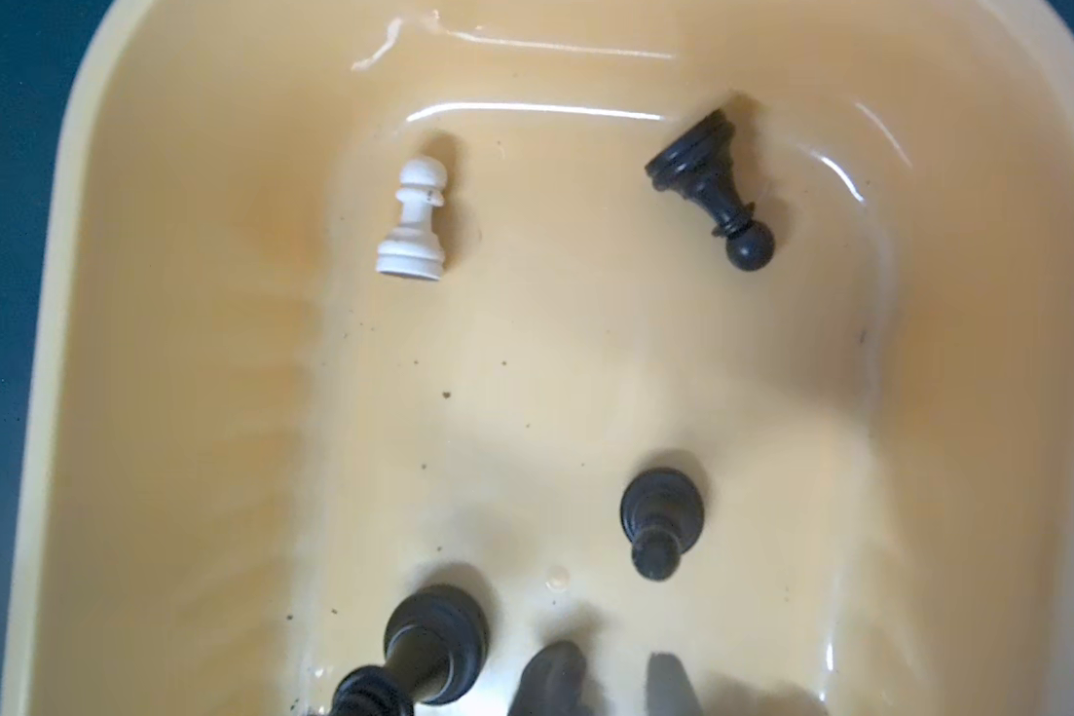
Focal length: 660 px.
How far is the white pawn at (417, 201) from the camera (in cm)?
14.9
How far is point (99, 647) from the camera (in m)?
0.12
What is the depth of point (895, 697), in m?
0.13
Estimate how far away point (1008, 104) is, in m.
0.10
